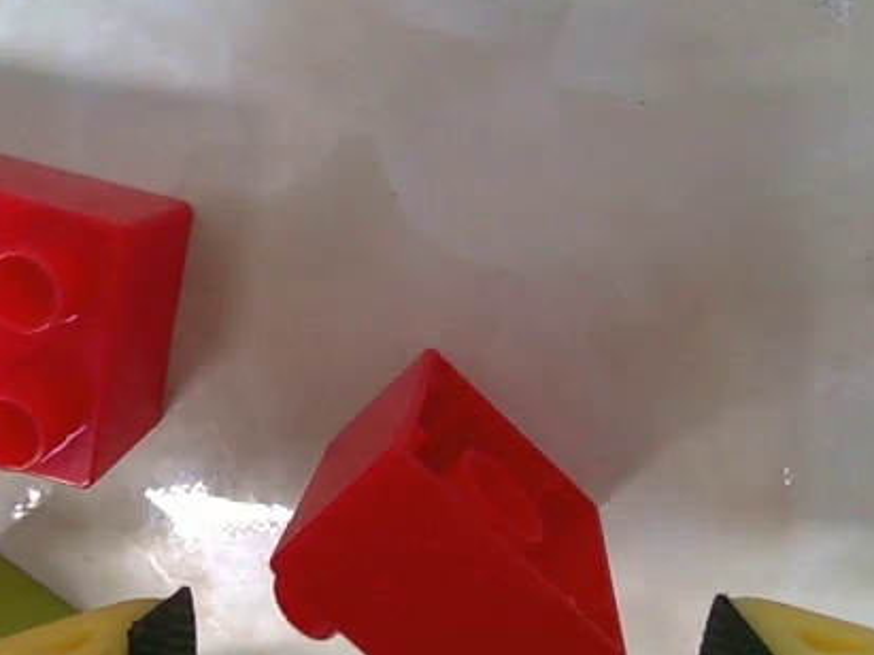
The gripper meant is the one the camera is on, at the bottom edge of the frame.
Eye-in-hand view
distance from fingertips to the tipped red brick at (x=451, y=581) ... 1.5 centimeters.
